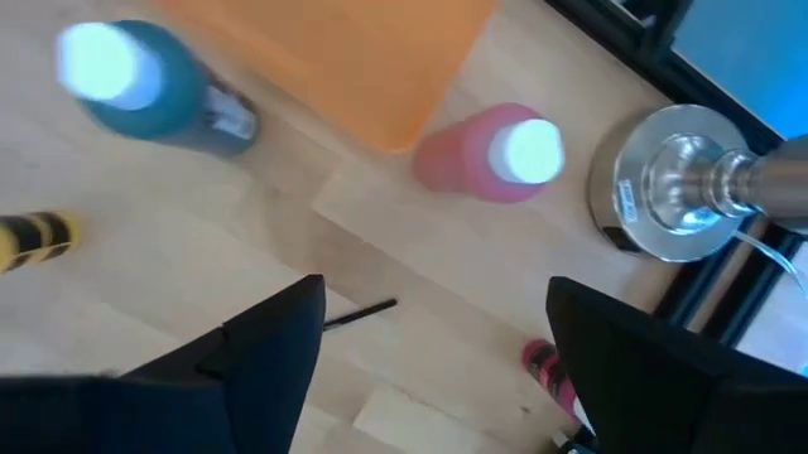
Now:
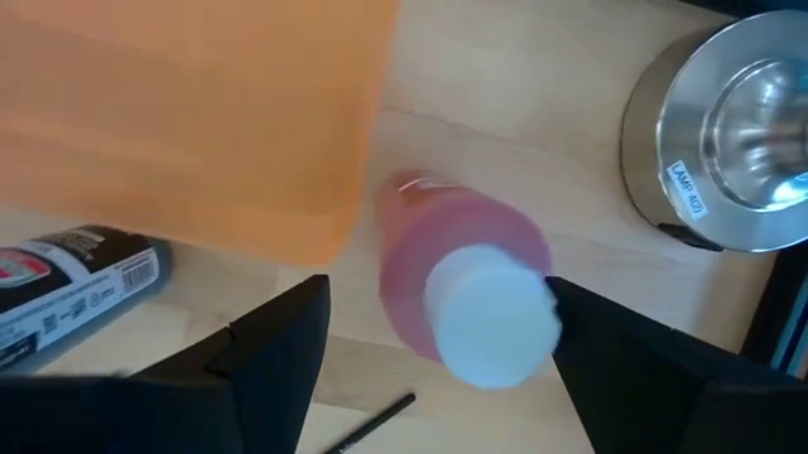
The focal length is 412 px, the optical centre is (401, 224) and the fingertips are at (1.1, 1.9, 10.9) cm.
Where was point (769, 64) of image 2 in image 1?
[692, 136]
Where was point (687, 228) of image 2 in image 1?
[622, 230]
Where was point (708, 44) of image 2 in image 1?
[658, 113]
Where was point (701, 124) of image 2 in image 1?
[643, 166]
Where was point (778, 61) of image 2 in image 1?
[697, 135]
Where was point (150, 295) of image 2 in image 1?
[238, 150]
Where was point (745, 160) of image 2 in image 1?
[667, 195]
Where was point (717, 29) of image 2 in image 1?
[665, 106]
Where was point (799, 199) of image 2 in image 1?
[699, 228]
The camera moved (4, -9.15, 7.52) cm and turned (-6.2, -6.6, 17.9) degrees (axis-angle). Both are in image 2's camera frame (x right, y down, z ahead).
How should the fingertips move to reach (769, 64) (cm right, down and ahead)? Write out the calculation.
In image 1: (692, 136)
Lens distortion: small
Corrected for the turn = (692, 136) rotated by (6.2, 6.6, -17.9) degrees = (728, -29)
Shift in y = -29 - 64 = -93 px
Pixels from centre = -29 - 224 = -253 px
Depth = (focal length * move down - pixels from centre * move ahead) / shift = (412 * (-9.15) - (-253) * 7.52) / (-93) = (-3769.8 - (-1902.56)) / (-93) = -1867.24 / (-93) = 20.1 cm
Right of the camera: about 18.2 cm
Down from the camera: about -7.9 cm
From the fingertips = (right, down, depth) - fingertips = (18.2, -7.9, 20.1) - (1.1, 1.9, 10.9) = (17.1, -9.8, 9.2) cm
Between the fingers? no
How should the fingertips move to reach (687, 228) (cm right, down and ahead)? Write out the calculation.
In image 1: (622, 230)
Lens distortion: small
Corrected for the turn = (622, 230) rotated by (6.2, 6.6, -17.9) degrees = (673, 103)
Shift in y = 103 - 228 = -125 px
Pixels from centre = 103 - 224 = -121 px
Depth = (focal length * move down - pixels from centre * move ahead) / shift = (412 * (-9.15) - (-121) * 7.52) / (-125) = (-3769.8 - (-909.92)) / (-125) = -2859.88 / (-125) = 22.9 cm
Right of the camera: about 16.1 cm
Down from the camera: about 0.3 cm
From the fingertips = (right, down, depth) - fingertips = (16.1, 0.3, 22.9) - (1.1, 1.9, 10.9) = (15.0, -1.6, 12.0) cm
Between the fingers? no
